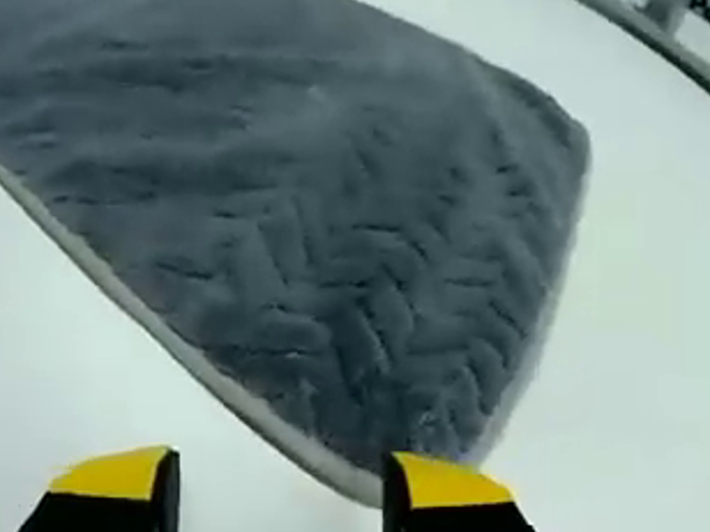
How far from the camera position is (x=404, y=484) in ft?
0.312

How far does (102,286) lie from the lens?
0.156m

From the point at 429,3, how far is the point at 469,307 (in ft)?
1.284

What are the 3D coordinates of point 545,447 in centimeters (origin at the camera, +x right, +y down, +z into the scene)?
(7.4, 6.9, 16.7)

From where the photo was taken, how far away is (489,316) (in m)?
0.198

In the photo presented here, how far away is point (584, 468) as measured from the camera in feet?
0.545

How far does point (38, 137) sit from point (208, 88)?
95mm

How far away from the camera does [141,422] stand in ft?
0.432

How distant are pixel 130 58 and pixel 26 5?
0.412 feet

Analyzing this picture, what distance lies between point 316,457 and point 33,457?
86mm

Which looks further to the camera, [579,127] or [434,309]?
[579,127]

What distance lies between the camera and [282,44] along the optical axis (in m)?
0.292

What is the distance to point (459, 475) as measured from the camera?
0.319 ft

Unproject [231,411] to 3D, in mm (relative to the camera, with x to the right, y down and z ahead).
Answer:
(-37, 46, 146)

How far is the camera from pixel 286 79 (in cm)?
26.5

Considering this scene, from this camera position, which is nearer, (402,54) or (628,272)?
(628,272)

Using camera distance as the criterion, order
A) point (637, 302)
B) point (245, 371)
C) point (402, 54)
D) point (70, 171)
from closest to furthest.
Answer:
point (245, 371) → point (70, 171) → point (637, 302) → point (402, 54)
